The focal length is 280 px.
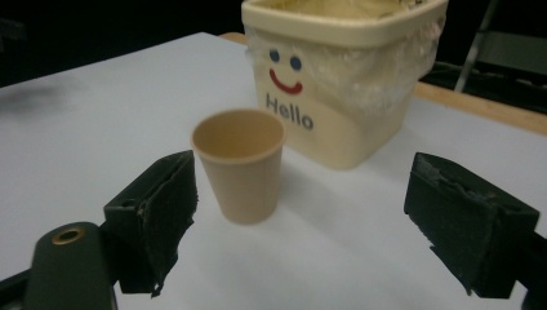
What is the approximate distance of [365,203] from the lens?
0.862 ft

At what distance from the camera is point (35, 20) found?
1.669 ft

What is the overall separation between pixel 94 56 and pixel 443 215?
27.94 inches

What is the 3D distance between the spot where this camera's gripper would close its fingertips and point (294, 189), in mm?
171

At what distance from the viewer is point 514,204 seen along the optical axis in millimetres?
62

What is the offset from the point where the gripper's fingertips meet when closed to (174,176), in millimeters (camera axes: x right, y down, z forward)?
(-37, 0, -33)

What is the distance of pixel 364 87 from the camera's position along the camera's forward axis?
0.224 meters

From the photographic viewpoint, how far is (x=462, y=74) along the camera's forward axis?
4.909ft

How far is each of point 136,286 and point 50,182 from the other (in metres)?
0.314

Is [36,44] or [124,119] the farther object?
[36,44]

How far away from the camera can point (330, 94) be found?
0.795ft

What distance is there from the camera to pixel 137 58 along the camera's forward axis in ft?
1.959

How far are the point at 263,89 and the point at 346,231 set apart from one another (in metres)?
0.172

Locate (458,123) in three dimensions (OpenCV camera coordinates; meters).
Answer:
(0.238, -0.040, 0.357)

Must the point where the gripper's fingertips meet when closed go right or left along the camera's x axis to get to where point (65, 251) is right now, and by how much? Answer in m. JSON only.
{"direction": "left", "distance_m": 0.051}

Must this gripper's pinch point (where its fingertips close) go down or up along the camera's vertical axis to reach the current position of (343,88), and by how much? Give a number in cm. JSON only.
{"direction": "up", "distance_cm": 6.0}

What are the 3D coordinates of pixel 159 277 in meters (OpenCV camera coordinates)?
(-0.029, 0.031, 0.071)

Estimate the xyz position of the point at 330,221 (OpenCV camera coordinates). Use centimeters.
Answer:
(5.1, 5.9, 24.8)

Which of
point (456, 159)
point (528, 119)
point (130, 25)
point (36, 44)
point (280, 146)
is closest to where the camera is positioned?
point (280, 146)

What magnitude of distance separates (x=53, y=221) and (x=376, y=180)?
0.314 meters

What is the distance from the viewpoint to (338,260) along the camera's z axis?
0.720 feet

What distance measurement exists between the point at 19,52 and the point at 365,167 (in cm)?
62.9

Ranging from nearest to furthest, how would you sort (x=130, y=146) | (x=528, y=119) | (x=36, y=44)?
1. (x=130, y=146)
2. (x=528, y=119)
3. (x=36, y=44)

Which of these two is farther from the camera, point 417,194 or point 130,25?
point 130,25

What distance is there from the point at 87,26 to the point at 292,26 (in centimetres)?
54.3

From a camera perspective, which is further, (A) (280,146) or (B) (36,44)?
(B) (36,44)

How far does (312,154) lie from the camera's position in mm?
306
